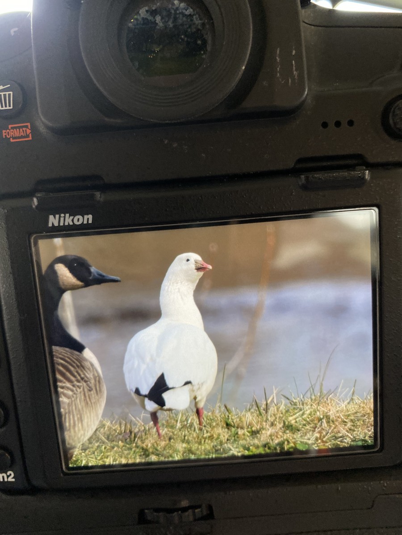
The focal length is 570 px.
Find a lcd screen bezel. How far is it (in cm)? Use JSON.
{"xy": [234, 458], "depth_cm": 10.9}
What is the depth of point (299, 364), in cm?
10.6
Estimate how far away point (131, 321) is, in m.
0.105
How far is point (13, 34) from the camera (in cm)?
10.1
